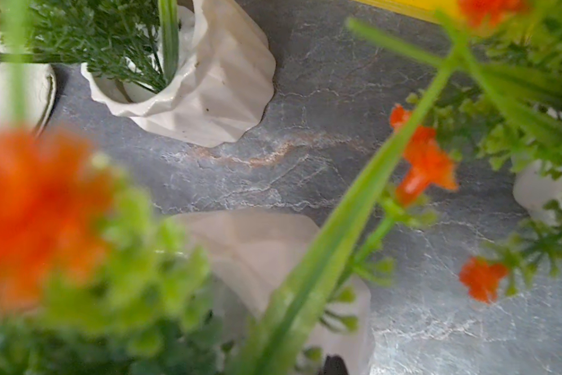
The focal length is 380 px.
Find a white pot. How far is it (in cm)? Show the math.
Position in the image: (217, 94)
Edge pixels: (141, 127), (242, 9)
Size in pixels = √((242 - 141)² + (127 - 9)²) = 155 px
True size ≈ 8.4 cm
Distance from the camera = focal length × true size / size in pixels = 380 × 8.4 / 155 = 20.6 cm
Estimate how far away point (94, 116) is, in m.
0.308
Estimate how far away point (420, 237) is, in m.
0.213
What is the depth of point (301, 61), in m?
0.250
